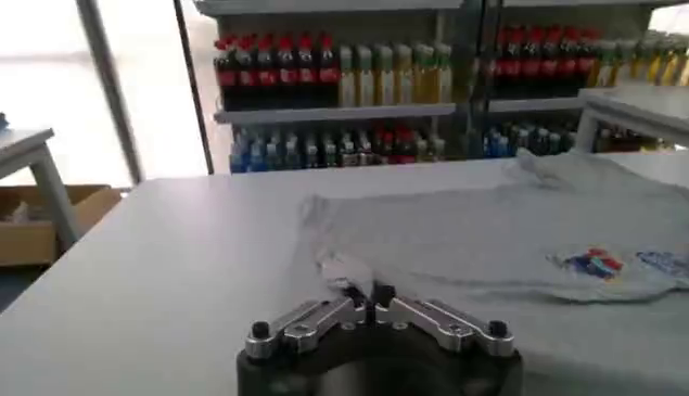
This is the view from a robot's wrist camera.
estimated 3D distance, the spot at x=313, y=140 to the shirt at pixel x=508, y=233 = 1.15 m
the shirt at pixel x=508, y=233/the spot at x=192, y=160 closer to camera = the shirt at pixel x=508, y=233
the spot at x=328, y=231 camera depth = 0.44 m
